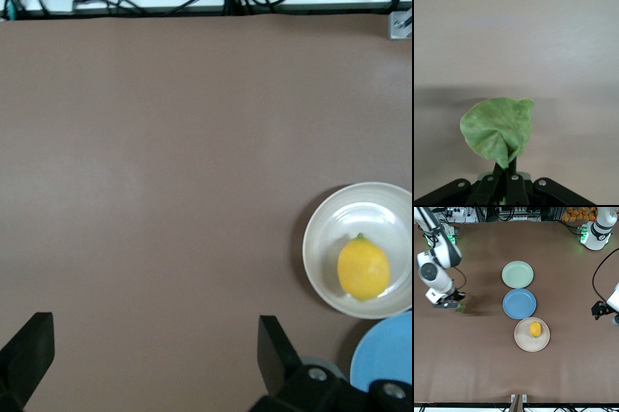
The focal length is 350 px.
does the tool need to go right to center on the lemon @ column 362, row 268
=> yes
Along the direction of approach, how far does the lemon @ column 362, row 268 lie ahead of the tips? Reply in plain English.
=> About 29.7 cm, forward only.
